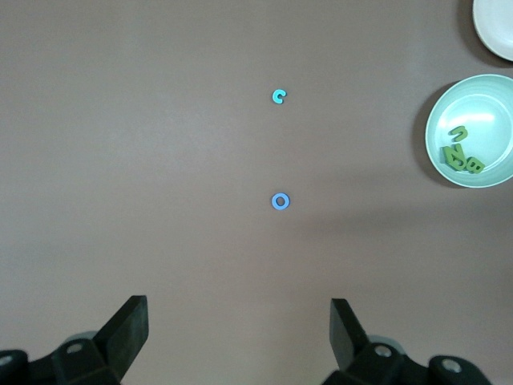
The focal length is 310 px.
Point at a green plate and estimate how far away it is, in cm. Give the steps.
Pixel: (476, 158)
Edges: (469, 78), (469, 187)
Size in the image = 187 − 78 = 109 px
Actual size ≈ 19.3 cm
Distance = focal length × actual size ÷ size in the image = 310 × 19.3 ÷ 109 = 54.9 cm
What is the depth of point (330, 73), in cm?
56.8
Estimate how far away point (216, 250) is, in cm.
62.5
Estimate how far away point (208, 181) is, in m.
0.607
